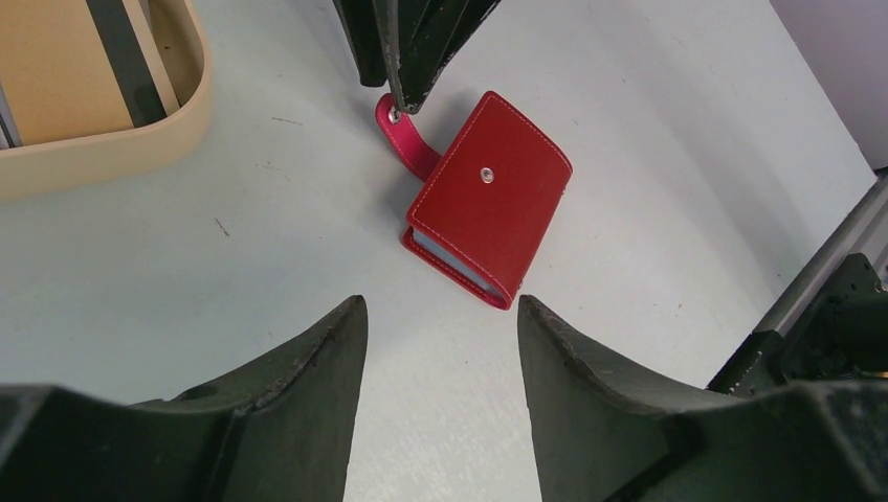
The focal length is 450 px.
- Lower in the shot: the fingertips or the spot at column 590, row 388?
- the spot at column 590, row 388
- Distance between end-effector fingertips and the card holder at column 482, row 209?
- 4.1 inches
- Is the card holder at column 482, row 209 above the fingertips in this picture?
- yes
